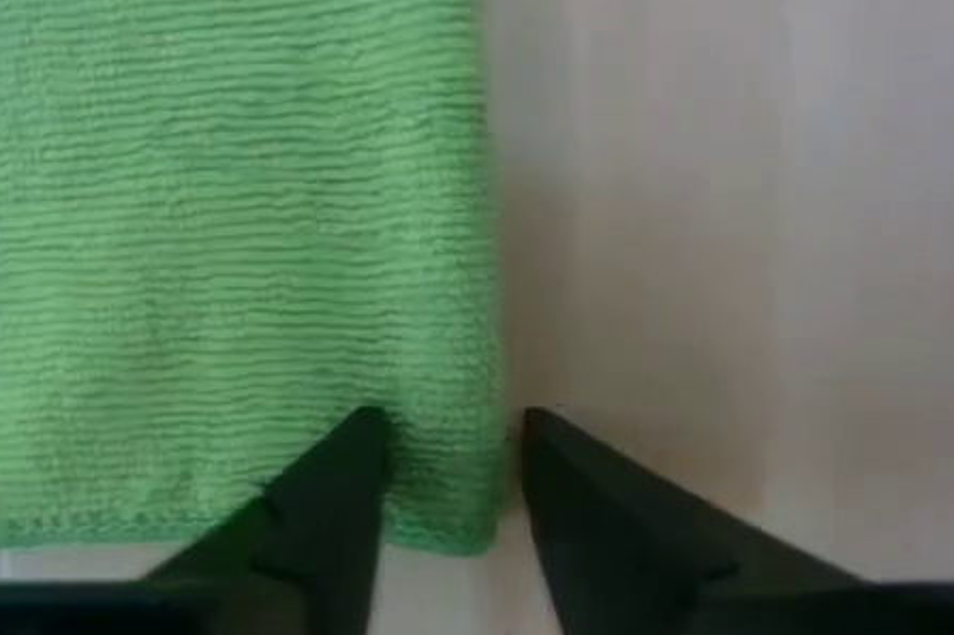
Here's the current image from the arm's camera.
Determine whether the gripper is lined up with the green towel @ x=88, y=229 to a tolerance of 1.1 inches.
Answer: no
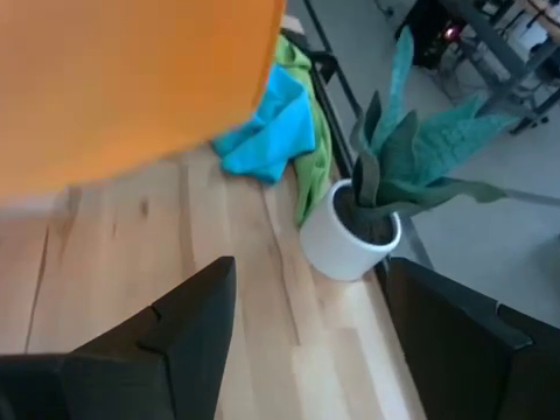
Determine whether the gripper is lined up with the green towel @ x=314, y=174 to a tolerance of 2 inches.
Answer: no
